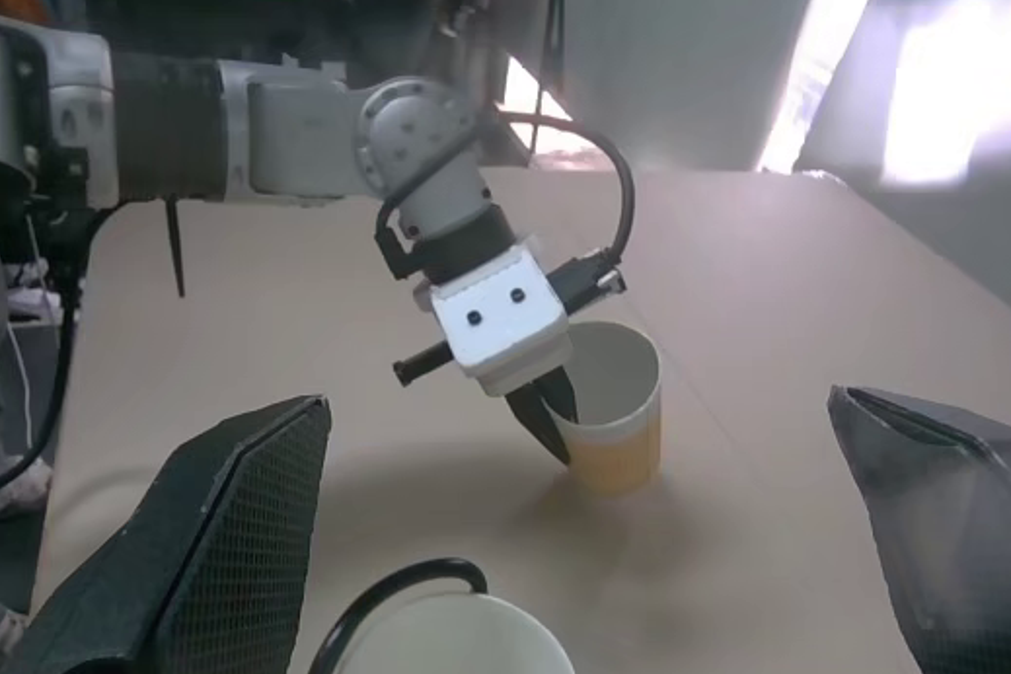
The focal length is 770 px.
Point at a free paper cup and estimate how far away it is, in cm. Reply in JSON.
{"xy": [614, 367], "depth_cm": 41.2}
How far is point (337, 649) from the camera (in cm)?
23.8
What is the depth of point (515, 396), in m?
0.380
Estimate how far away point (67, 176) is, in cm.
27.3
